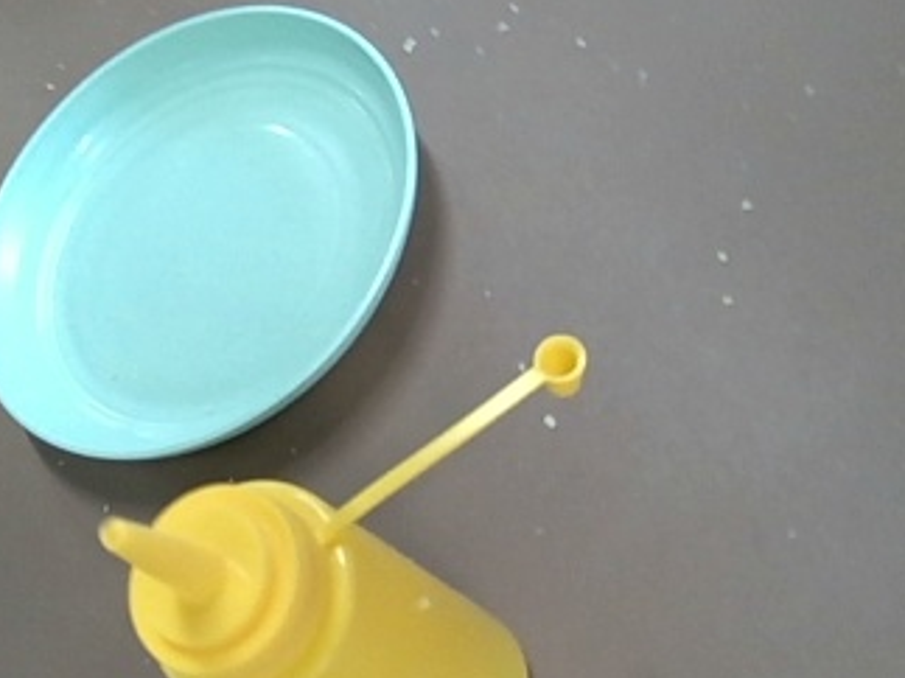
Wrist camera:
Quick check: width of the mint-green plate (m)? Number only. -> 0.195
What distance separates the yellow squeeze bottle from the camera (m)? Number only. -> 0.198
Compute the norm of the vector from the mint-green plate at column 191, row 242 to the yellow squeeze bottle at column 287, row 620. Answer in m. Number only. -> 0.271
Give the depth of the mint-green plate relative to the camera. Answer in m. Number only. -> 0.440
